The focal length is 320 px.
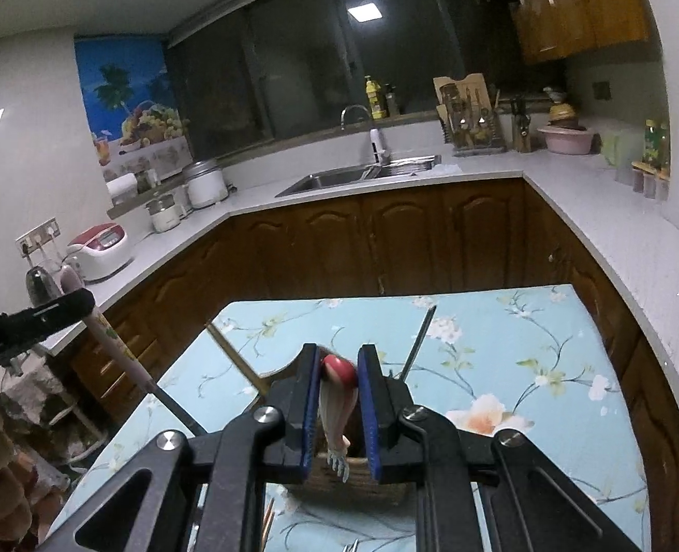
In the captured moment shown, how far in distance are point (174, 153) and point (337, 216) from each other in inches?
57.60

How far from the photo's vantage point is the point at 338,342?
1.814 ft

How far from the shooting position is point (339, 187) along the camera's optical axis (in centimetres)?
140.2

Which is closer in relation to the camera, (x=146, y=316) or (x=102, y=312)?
(x=102, y=312)

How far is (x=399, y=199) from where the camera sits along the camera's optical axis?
1.313 m

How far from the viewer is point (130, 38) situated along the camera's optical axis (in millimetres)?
1415

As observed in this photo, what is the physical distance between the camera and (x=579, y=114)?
1.238 m

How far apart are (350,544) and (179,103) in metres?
2.677

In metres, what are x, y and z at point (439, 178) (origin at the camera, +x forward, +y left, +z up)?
(1.210, -0.407, 0.392)

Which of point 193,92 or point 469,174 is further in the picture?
point 193,92

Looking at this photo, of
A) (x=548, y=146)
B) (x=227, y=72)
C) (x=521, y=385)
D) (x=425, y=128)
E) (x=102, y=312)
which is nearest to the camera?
(x=521, y=385)

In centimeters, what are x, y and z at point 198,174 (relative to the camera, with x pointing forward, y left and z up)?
(177.7, 87.6, 62.7)

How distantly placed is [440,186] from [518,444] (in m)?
1.293

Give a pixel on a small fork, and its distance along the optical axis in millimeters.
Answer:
(337, 408), 121 millimeters

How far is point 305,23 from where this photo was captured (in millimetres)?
1578

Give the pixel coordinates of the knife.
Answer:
(119, 356)

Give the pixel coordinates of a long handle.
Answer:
(419, 340)

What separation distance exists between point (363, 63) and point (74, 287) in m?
1.995

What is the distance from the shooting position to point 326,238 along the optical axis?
150.2cm

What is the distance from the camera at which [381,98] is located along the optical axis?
1.580 m
